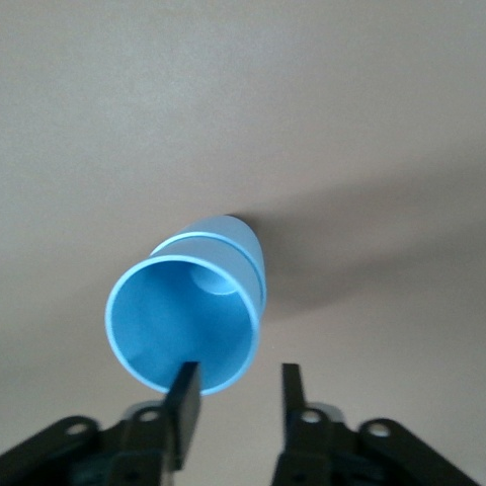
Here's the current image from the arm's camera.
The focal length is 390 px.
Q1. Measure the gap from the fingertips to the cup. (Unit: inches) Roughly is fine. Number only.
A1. 5

